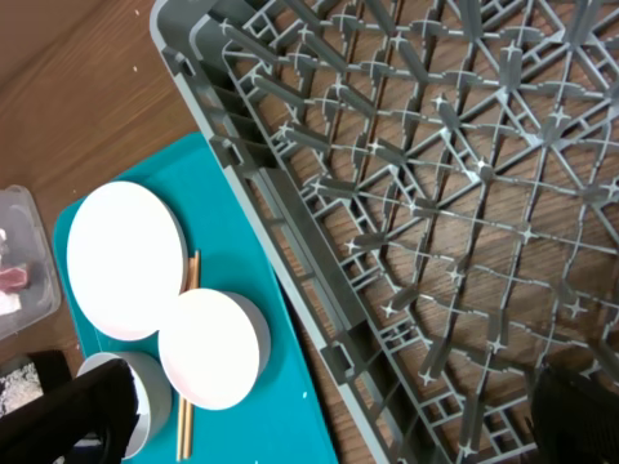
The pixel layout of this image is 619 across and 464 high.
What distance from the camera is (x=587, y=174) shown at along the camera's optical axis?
0.307 meters

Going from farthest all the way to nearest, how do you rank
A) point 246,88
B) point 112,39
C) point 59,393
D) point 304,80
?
point 112,39 → point 246,88 → point 304,80 → point 59,393

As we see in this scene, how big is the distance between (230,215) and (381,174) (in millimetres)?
177

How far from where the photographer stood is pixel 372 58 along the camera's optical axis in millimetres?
360

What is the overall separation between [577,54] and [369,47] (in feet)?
0.553

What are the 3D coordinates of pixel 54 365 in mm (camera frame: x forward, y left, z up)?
(576, 340, -179)

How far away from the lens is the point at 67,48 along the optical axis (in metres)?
0.565

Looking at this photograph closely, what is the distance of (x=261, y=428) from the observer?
17.79 inches

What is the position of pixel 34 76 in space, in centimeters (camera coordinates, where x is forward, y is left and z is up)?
(59.6, 38.1, 21.6)

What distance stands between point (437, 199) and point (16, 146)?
1.968 feet

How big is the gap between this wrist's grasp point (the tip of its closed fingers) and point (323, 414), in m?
0.358

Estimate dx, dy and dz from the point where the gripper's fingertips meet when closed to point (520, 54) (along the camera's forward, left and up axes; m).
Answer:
(0.161, -0.129, 0.147)

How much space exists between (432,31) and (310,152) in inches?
6.02

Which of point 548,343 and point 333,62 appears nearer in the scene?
point 548,343

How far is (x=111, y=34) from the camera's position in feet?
1.740

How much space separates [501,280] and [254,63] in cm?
31.3

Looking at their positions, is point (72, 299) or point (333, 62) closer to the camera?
point (333, 62)

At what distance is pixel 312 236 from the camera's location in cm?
38.2

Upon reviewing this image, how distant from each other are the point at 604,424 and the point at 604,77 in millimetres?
317

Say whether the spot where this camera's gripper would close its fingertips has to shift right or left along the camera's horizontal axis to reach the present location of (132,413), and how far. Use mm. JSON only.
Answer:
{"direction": "left", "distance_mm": 46}

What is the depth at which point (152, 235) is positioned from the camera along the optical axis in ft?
1.636

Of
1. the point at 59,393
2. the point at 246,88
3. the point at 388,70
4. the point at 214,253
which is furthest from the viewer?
the point at 214,253

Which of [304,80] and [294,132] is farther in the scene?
[304,80]

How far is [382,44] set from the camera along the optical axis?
1.200 feet

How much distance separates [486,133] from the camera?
1.099 ft

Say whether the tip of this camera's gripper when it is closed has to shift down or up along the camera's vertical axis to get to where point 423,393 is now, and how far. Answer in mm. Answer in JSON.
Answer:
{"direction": "down", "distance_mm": 110}

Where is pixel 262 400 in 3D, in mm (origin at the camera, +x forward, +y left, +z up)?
(450, 49, -180)
